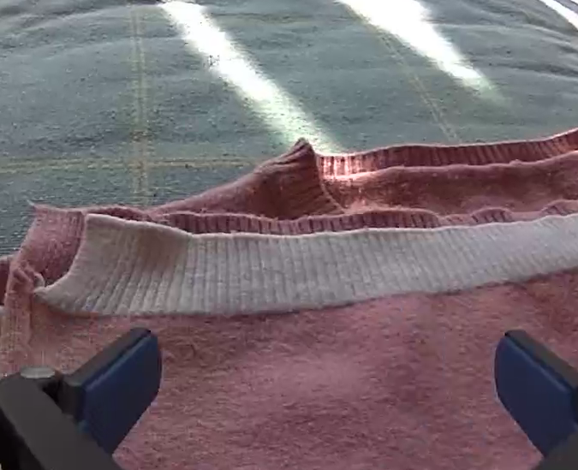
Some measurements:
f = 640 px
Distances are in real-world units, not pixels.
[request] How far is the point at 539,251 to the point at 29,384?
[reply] 214 millimetres.
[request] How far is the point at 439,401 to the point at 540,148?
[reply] 190 millimetres.
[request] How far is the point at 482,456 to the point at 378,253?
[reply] 91 millimetres.
